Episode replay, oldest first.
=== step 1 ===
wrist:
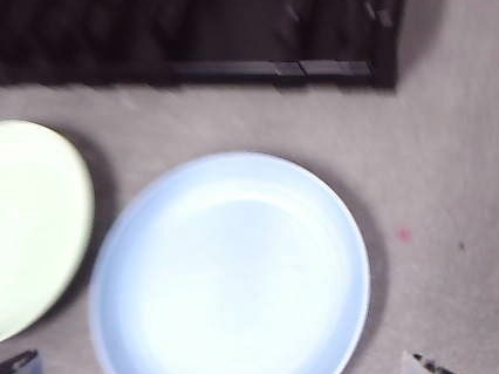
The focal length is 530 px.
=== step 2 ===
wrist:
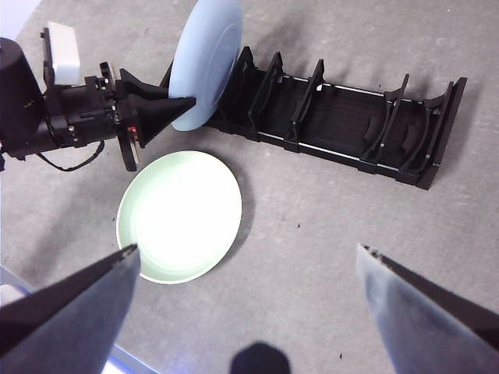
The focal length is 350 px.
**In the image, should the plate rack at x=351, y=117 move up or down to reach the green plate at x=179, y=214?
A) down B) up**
A

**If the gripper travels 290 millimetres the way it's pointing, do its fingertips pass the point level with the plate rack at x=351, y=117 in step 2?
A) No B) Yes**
A

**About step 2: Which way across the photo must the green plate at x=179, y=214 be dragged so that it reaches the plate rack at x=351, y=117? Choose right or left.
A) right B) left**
A

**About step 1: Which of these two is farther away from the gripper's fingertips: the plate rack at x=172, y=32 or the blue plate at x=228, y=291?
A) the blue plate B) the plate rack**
B

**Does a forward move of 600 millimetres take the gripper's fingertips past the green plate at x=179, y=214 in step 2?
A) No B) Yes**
B

